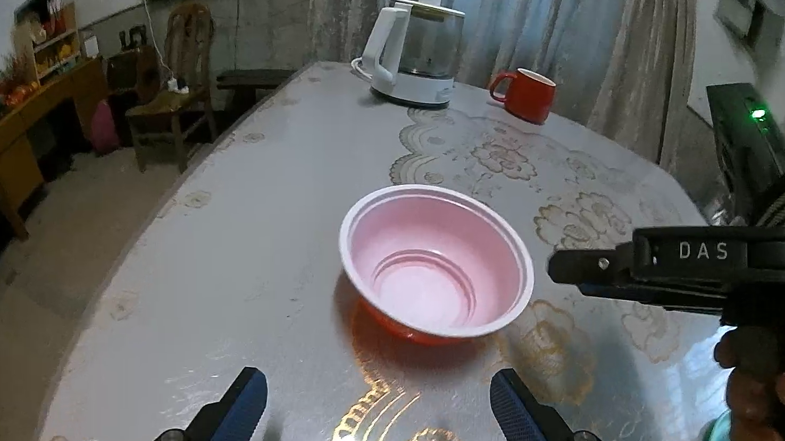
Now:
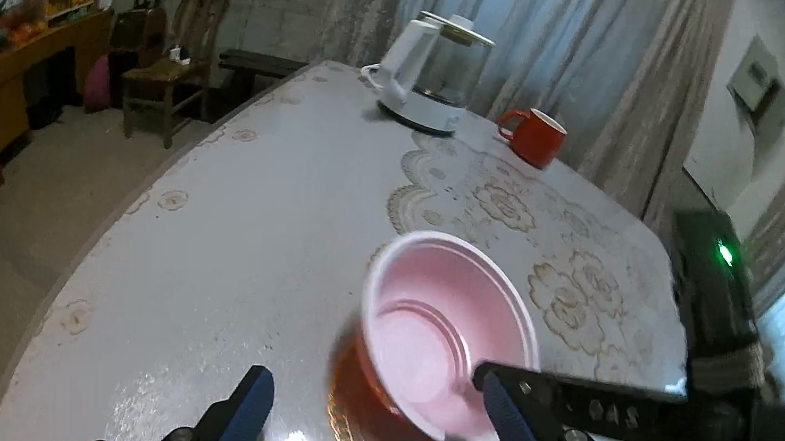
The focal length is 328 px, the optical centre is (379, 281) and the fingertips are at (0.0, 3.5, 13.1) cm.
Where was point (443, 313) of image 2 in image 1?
[446, 256]
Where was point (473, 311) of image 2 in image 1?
[473, 251]
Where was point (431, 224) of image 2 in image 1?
[433, 183]
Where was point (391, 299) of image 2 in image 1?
[388, 254]
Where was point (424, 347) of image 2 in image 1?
[434, 283]
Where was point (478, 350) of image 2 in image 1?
[483, 284]
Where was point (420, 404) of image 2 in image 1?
[435, 330]
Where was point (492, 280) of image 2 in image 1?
[487, 221]
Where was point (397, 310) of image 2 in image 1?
[397, 262]
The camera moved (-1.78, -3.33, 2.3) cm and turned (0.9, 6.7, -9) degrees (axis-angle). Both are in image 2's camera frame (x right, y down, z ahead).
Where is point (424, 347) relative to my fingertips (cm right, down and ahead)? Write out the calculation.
In image 1: (434, 283)
Lens distortion: small
With the camera's turn undone = (434, 283) rotated by (-0.9, -6.7, 9) degrees = (394, 294)
Parallax in y = 294 − 347 = -53 px
Pixels from centre = 294 − 281 = 13 px
Depth = (focal length × move down − pixels from centre × move ahead) / parallax = (328 × (-3.33) − 13 × 2.3) / (-53) = (-1092.24 − 29.9) / (-53) = -1122.14 / (-53) = 21.2 cm
Right of the camera = (x − centre x) × depth / focal length = (424 − 379) × 21.2 / 328 = 2.9 cm
Down from the camera = (y − centre y) × depth / focal length = (347 − 281) × 21.2 / 328 = 4.3 cm
From the fingertips = (right, down, depth) − fingertips = (2.9, 4.3, 21.2) − (0.0, 3.5, 13.1) = (2.9, 0.8, 8.1) cm
Is that point where the fingertips would close? no
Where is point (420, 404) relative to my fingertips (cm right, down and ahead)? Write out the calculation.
In image 1: (435, 330)
Lens distortion: too large to triangulate
Depth ≈ 18.1 cm
Right of the camera ≈ 2.4 cm
Down from the camera ≈ 7.2 cm
From the fingertips = (right, down, depth) − fingertips = (2.4, 7.2, 18.1) − (0.0, 3.5, 13.1) = (2.4, 3.7, 5.0) cm
Is that point where the fingertips would close? no
